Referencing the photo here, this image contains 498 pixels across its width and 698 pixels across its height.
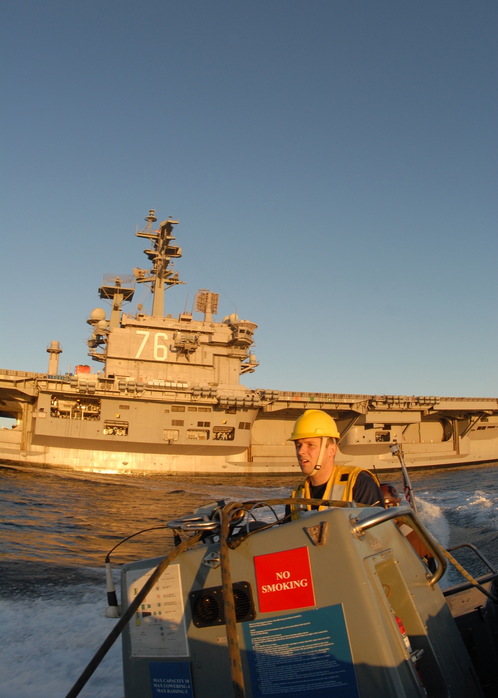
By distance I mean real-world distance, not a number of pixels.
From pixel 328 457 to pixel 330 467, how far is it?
0.22 feet

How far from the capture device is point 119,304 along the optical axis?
91.8 ft

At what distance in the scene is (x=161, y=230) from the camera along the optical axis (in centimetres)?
2961

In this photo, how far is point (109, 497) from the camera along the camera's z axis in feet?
47.1

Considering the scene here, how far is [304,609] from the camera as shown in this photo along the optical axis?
5.39ft

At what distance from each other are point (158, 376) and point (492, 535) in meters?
20.1

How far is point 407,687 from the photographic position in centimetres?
152

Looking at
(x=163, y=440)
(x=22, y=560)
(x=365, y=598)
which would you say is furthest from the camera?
(x=163, y=440)

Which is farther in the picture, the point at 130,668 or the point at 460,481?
the point at 460,481

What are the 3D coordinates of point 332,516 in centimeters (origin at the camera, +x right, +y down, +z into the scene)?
(29, 59, 166)

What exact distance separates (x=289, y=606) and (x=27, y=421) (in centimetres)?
2420

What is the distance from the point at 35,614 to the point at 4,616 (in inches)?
9.9

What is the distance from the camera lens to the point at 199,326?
2652cm

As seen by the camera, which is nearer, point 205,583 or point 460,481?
point 205,583

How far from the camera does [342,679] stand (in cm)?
157

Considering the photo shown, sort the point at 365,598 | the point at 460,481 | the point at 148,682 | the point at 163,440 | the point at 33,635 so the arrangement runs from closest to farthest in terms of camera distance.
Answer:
the point at 365,598 < the point at 148,682 < the point at 33,635 < the point at 460,481 < the point at 163,440

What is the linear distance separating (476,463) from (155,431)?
66.4 feet

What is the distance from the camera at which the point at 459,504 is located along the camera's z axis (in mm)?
11602

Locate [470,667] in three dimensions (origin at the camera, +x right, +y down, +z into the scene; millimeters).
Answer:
(908, 1307, 1952)

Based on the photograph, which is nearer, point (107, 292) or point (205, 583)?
point (205, 583)

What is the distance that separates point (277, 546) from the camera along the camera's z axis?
1.71 m

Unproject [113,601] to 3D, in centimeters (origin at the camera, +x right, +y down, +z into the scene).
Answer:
(-62, 115, 217)

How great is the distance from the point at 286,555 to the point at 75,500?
1286 centimetres
